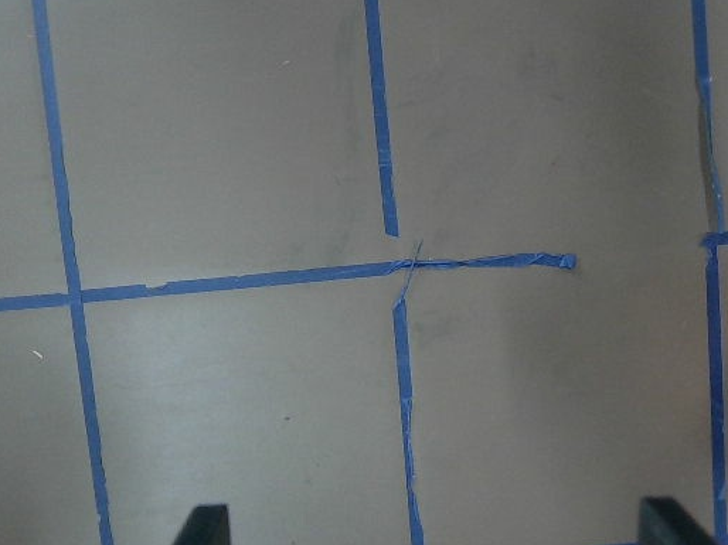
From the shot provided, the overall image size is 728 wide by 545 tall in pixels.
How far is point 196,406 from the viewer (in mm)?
510

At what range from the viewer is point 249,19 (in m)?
0.48

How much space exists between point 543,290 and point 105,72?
364mm

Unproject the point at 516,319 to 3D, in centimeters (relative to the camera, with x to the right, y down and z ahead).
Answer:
(11.5, 3.5, 49.6)

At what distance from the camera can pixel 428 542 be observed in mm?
513

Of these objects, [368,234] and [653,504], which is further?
[368,234]

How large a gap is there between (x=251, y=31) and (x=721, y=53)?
0.34m

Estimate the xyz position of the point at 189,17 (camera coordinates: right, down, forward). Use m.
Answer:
(-0.128, -0.187, 0.486)

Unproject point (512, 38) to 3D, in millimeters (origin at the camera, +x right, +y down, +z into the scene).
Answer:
(108, -171, 479)

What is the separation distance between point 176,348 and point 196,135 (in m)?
0.16

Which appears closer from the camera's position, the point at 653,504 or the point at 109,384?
the point at 653,504

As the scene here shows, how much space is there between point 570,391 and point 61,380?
1.284 feet

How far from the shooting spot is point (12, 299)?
20.02 inches

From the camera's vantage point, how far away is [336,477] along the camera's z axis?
1.677 ft

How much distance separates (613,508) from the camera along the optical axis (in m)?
0.51

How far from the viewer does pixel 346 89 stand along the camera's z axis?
0.49 metres

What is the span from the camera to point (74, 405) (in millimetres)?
514

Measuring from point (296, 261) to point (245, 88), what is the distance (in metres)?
0.13

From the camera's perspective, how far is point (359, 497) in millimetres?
512

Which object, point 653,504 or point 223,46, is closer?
point 653,504

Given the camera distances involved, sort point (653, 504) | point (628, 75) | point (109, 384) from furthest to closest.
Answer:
point (109, 384) > point (628, 75) > point (653, 504)

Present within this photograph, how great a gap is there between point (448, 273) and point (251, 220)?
6.04 inches

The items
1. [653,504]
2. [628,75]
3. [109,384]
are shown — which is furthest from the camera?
[109,384]
